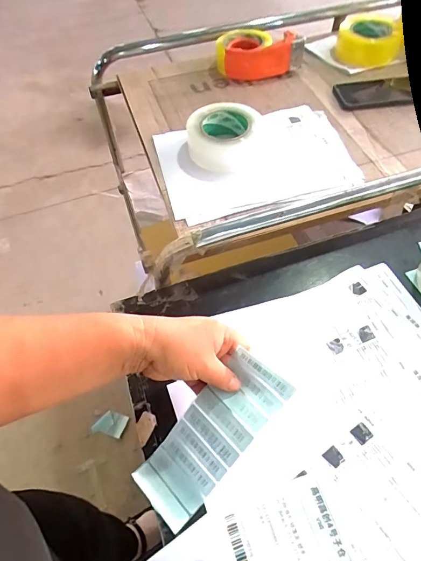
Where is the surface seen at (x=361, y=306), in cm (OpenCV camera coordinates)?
(20.3, 3.5, 49.5)

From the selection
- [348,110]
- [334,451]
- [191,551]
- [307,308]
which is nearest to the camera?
[191,551]

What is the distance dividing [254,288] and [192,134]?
28.4cm

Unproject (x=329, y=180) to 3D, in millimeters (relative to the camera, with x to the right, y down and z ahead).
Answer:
(188, -159, 584)

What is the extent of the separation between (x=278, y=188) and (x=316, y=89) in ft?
0.995

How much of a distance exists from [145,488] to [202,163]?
0.481 metres

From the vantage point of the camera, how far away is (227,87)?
2.474 feet

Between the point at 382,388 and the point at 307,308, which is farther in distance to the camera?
the point at 307,308

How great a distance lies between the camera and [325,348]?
0.473m

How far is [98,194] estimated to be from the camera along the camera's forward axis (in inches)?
75.74

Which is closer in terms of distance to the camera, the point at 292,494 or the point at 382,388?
the point at 292,494

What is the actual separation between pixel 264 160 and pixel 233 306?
0.802 feet

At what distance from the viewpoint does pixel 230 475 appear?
368 millimetres

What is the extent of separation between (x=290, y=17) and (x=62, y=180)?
5.011ft

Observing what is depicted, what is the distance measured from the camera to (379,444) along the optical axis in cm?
40.1

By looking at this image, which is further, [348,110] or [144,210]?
[144,210]

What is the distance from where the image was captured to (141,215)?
0.941 m

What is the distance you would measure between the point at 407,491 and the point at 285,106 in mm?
636

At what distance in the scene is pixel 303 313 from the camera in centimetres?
50.4

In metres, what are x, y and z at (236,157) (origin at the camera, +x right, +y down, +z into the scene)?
(0.042, -0.201, 0.602)

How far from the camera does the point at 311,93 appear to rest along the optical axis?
72.5 cm

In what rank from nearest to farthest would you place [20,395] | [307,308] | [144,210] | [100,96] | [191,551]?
[20,395], [191,551], [307,308], [100,96], [144,210]

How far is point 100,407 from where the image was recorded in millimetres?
1323
